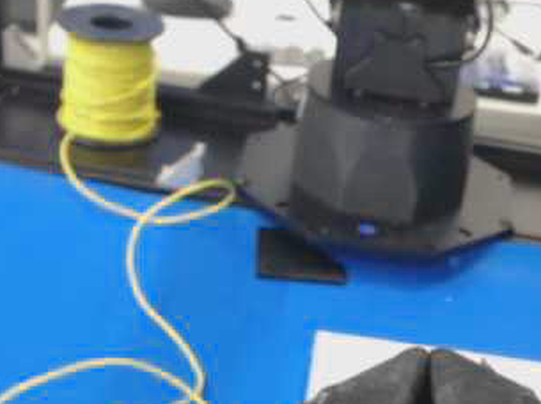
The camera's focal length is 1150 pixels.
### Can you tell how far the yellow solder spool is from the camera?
76.5 cm

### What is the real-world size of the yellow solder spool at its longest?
10.0 cm

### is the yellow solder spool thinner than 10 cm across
yep

